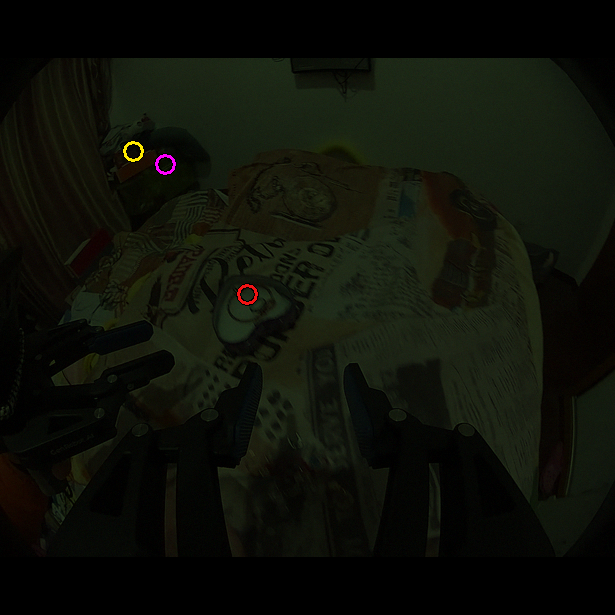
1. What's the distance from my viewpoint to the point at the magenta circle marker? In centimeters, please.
113.2 cm
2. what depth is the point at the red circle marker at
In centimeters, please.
29.8 cm
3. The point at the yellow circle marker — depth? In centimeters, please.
92.7 cm
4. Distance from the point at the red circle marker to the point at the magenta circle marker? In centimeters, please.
148.4 cm
